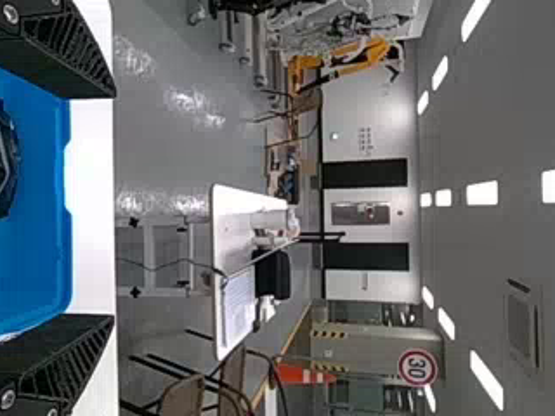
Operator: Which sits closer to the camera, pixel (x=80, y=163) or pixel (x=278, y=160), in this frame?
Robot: The nearer one is pixel (x=80, y=163).
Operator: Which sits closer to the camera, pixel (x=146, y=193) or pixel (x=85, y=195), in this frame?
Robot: The nearer one is pixel (x=85, y=195).
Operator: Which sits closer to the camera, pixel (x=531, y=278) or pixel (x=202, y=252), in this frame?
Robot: The nearer one is pixel (x=202, y=252).
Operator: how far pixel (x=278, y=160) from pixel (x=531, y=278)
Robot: Roughly 319 cm.
